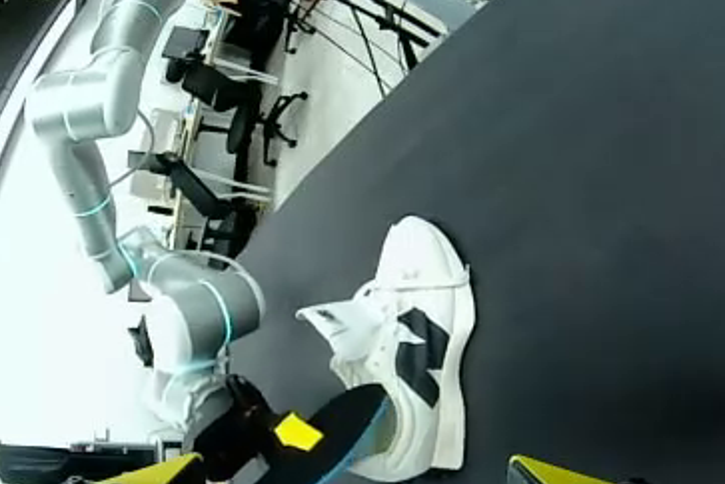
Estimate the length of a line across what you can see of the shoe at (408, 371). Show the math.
Real size ≈ 21.7 cm
Endpoints: (375, 275), (443, 469)
Apparent size = sqrt((443 - 375)^2 + (469 - 275)^2) = 206 px
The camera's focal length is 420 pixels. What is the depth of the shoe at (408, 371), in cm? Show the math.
Depth = focal length * real size / apparent size = 420 * 21.7 / 206 = 44.2 cm
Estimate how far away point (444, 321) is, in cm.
42.6
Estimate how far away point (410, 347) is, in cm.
40.5
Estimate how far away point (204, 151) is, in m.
3.784
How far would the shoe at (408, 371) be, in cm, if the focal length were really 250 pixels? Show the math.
Depth = focal length * real size / apparent size = 250 * 21.7 / 206 = 26.3 cm
